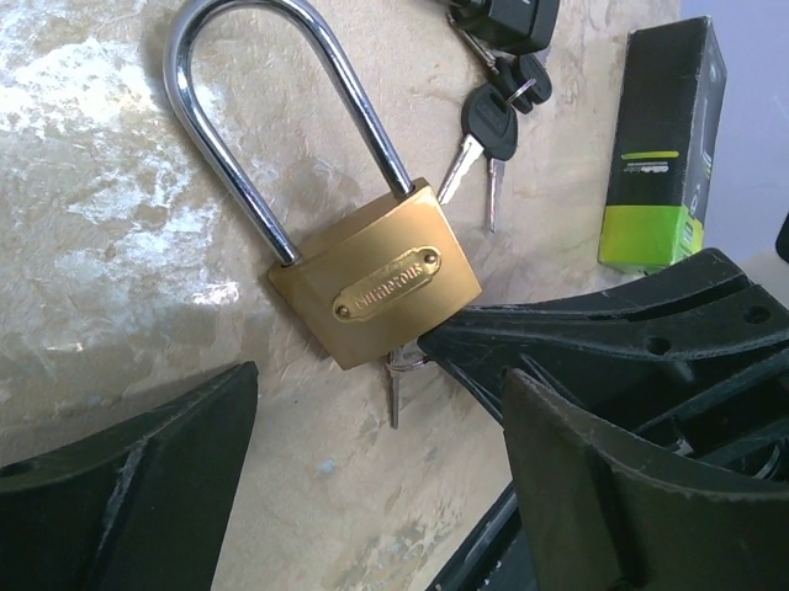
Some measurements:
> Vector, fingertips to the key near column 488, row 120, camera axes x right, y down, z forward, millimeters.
(49, -108, 76)
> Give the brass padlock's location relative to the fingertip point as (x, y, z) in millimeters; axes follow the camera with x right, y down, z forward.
(-1, -30, 1)
